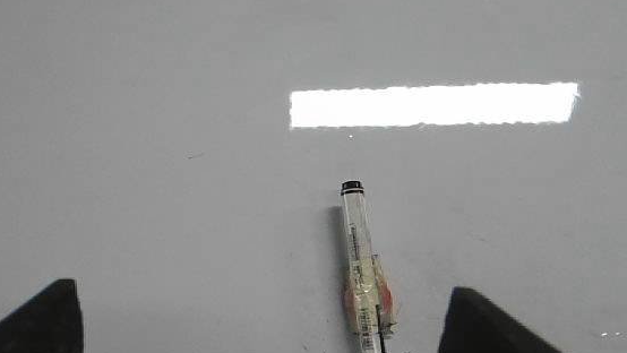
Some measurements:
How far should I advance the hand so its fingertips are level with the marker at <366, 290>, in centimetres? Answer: 19.7
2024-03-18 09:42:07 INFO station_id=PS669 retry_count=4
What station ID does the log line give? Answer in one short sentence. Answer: The station ID in the log line is PS669.
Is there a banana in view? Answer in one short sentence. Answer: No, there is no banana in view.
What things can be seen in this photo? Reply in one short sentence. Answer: I can see a pen-like object with a black end, a grey surface, a bright white strip and two dark gripper fingertips.
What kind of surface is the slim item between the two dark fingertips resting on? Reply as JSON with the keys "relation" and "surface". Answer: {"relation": "on", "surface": "plain grey surface"}
